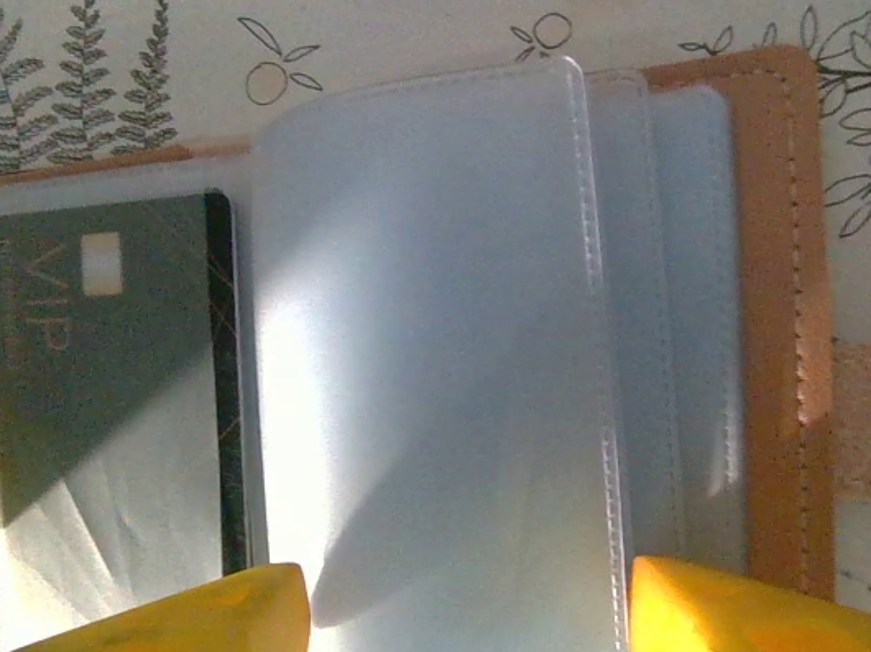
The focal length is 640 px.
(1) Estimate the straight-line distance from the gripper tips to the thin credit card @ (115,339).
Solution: 7.5 cm
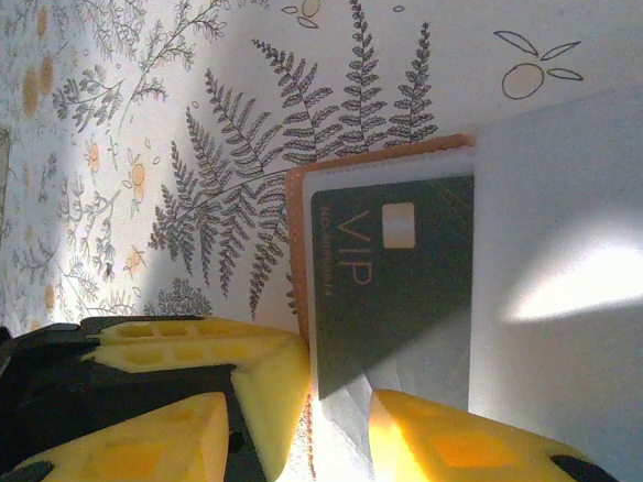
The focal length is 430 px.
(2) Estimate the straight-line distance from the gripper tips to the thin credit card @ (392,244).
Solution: 4.6 cm
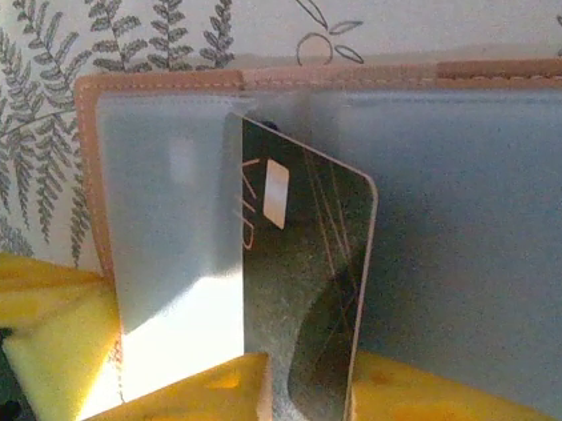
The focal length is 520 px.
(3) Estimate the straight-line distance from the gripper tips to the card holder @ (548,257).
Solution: 4.7 cm
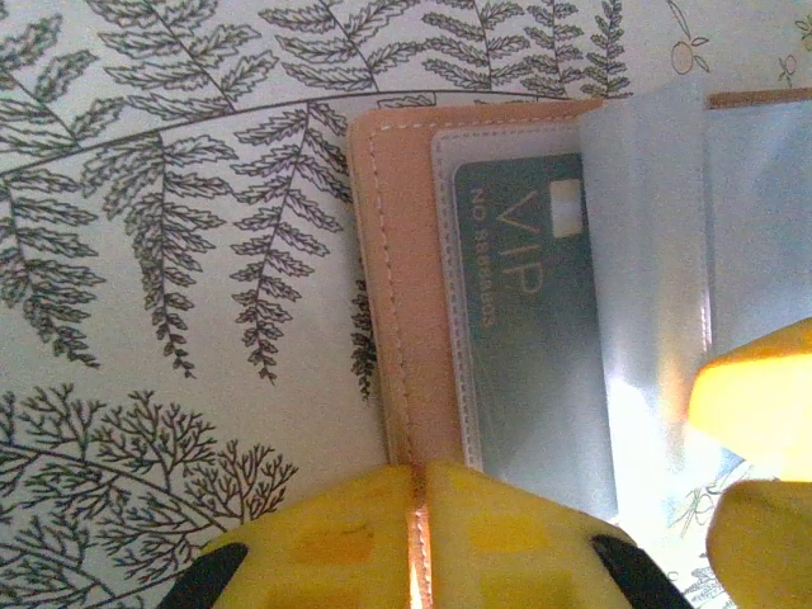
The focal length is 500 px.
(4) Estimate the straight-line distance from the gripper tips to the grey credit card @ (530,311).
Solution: 4.0 cm
